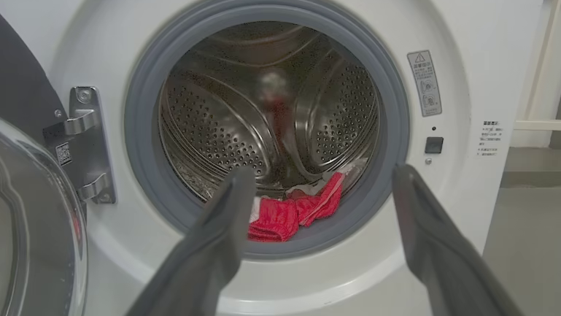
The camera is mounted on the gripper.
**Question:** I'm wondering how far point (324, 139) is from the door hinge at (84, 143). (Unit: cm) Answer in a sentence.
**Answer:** The 3D distance between the door hinge at (84, 143) and point (324, 139) comes to 47.5 centimeters.

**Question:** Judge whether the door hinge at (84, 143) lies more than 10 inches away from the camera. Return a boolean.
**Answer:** true

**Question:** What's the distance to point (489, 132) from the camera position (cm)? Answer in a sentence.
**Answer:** Point (489, 132) appears at a camera distance of 39.7 centimeters.

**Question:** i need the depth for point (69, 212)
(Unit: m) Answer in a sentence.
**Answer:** Measured from the camera, point (69, 212) is 0.267 meters away.

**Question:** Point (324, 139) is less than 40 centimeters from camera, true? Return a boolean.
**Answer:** false

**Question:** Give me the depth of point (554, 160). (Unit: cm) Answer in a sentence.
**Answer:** Seen from the camera, point (554, 160) lies at a depth of 133.1 centimeters.

